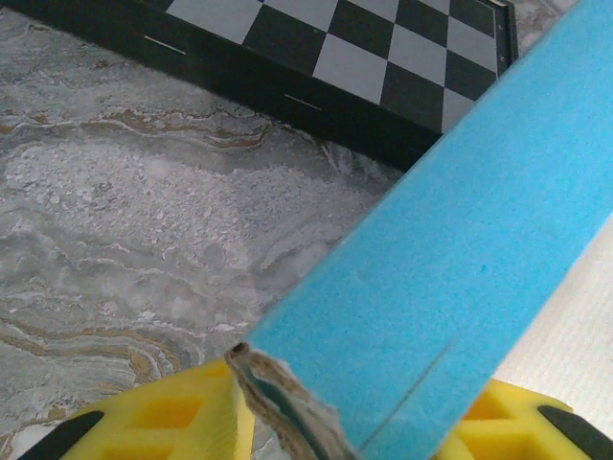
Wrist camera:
Measured at the fingertips, my distance to the black-and-white checkerboard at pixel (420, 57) is 215mm.
